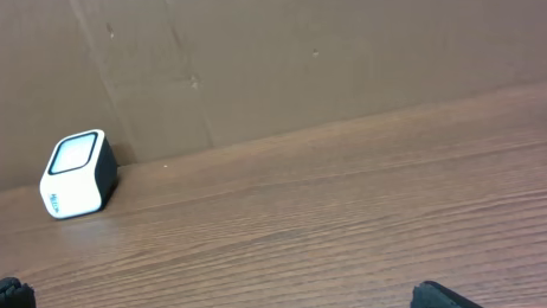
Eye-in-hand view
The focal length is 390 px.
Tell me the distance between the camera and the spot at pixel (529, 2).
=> 0.538 metres
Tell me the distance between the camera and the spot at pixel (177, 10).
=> 0.551 metres
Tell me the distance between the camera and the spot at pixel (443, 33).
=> 0.558 metres
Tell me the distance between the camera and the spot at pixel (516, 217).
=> 0.357 metres
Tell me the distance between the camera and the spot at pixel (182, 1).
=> 0.545 metres
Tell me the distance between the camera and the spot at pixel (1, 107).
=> 0.637 metres
